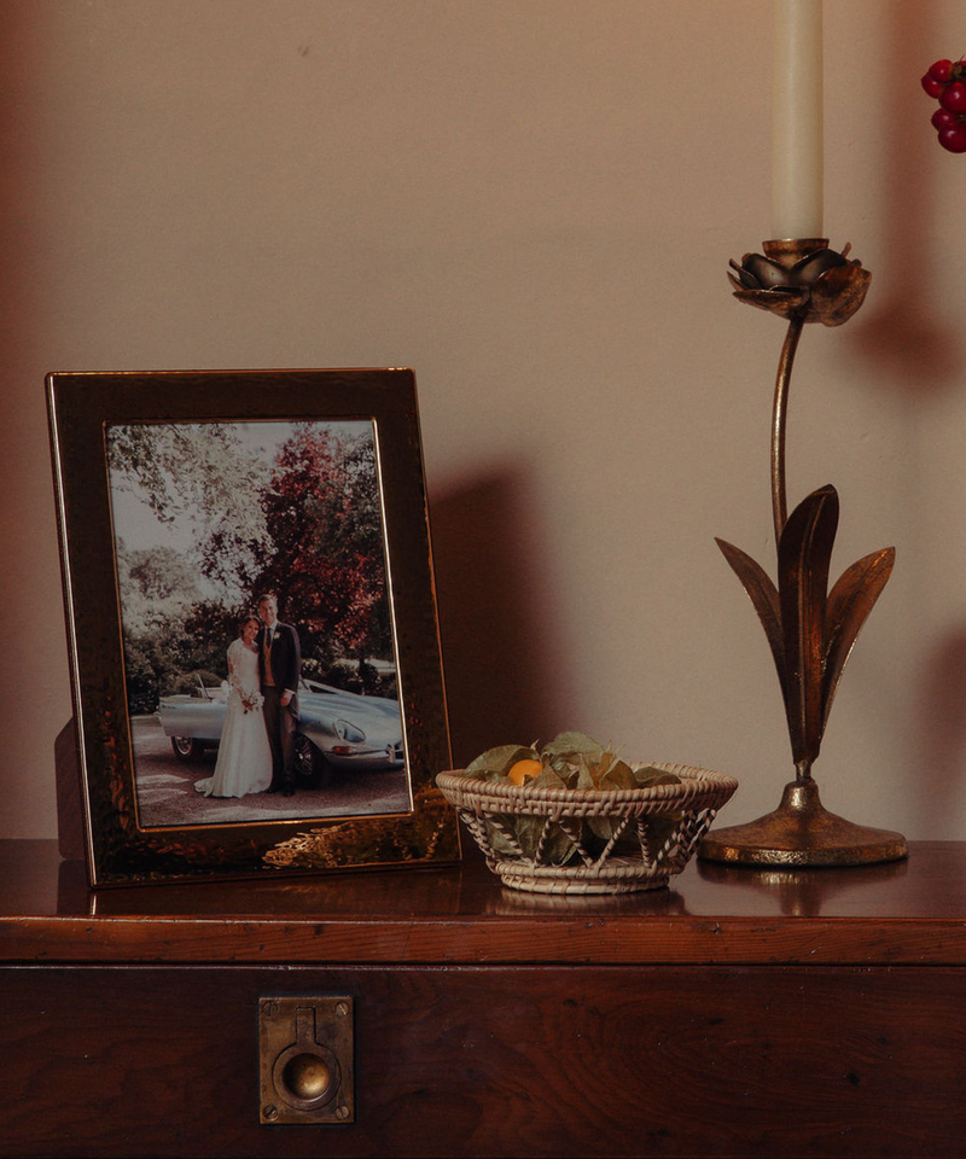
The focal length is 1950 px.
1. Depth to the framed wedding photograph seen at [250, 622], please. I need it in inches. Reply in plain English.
From the viewpoint of this photo, the framed wedding photograph seen at [250, 622] is 36 in away.
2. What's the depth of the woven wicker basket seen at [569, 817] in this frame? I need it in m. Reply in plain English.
The z-distance from the camera to the woven wicker basket seen at [569, 817] is 0.82 m.
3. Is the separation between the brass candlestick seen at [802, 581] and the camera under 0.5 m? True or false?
false
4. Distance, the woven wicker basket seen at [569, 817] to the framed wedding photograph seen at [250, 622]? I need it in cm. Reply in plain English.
Between the woven wicker basket seen at [569, 817] and the framed wedding photograph seen at [250, 622], the distance is 19 cm.
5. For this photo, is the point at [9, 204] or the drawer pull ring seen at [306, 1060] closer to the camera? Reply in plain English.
Of the two, the point at [9, 204] and the drawer pull ring seen at [306, 1060], the one nearest the camera is the drawer pull ring seen at [306, 1060].
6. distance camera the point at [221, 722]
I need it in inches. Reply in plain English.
The estimated depth of the point at [221, 722] from the camera is 36 in.
